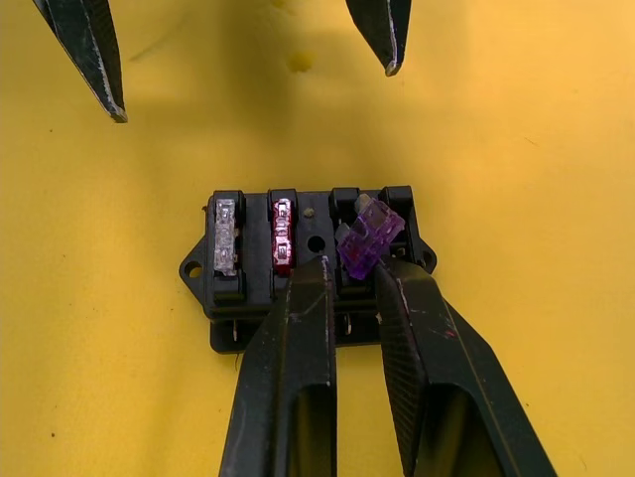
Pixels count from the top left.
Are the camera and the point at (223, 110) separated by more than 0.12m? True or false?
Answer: True
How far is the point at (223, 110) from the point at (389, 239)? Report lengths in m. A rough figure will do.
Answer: The vector from the point at (223, 110) to the point at (389, 239) has a length of 0.10m.
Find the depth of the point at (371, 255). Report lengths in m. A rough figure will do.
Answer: The estimated depth of the point at (371, 255) from the camera is 0.10m.
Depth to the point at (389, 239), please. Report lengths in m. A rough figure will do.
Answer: The point at (389, 239) lies at roughly 0.10m from the camera.
